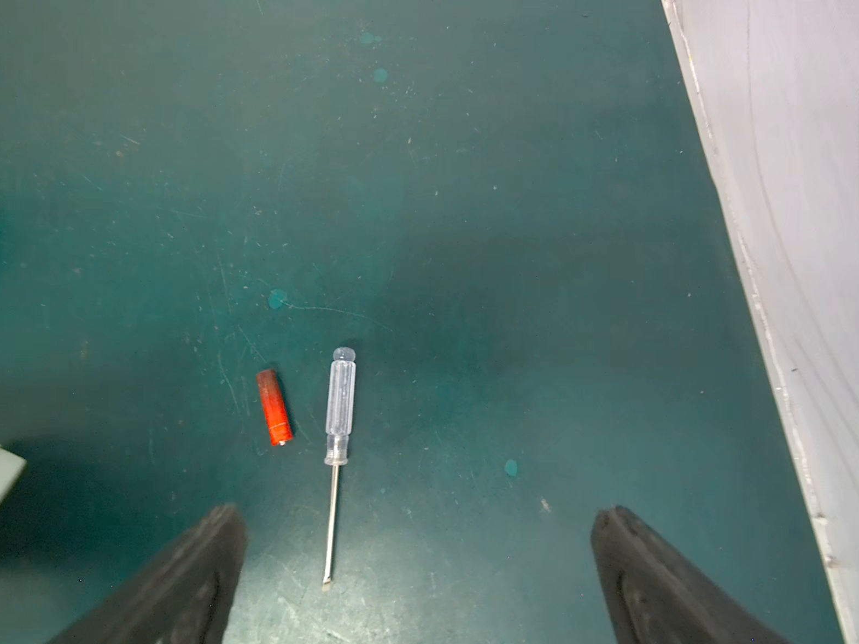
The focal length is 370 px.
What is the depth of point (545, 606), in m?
0.247
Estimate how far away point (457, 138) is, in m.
0.353
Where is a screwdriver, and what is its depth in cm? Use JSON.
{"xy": [340, 409], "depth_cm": 27.0}
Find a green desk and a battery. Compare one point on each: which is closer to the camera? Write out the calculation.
Green desk: at (444, 198), depth ≈ 33.4 cm
Battery: at (275, 409), depth ≈ 27.0 cm
Compare the depths: 27.0 < 33.4
Closer: battery
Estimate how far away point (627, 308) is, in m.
0.313
